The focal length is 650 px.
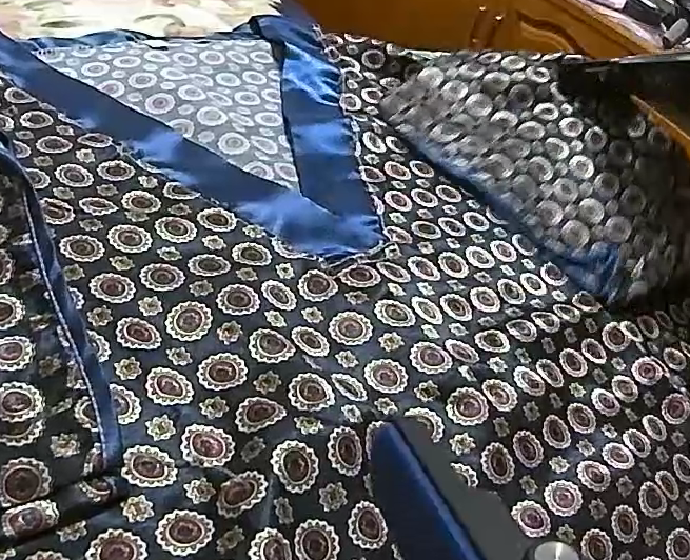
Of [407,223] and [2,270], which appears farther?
[407,223]

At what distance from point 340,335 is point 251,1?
128.7 centimetres

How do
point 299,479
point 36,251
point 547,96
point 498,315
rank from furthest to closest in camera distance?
point 547,96, point 498,315, point 36,251, point 299,479

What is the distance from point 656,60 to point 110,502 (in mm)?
323

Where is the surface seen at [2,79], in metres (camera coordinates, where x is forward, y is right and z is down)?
(0.283, -0.169, -0.103)

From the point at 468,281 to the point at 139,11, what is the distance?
3.554 ft

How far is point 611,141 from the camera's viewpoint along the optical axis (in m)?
0.362

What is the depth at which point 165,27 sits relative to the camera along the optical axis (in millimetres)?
1105

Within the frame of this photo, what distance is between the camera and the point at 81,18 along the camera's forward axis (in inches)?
40.90

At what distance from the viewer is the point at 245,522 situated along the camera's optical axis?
164 mm

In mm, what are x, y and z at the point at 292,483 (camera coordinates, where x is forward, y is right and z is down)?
(179, -13, 58)

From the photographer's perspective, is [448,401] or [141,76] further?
[141,76]

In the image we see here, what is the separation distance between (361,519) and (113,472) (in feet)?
0.237

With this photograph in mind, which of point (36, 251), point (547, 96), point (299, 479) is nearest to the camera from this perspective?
point (299, 479)

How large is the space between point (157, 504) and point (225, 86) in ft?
0.871

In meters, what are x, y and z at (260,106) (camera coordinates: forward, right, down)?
(0.353, -0.045, -0.097)

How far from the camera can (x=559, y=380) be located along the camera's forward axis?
0.260m

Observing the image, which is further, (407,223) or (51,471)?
(407,223)

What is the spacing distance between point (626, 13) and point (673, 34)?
0.223 m

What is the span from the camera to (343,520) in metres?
0.178

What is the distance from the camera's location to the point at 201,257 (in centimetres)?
24.2

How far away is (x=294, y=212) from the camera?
0.925ft

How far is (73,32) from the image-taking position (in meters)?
0.993
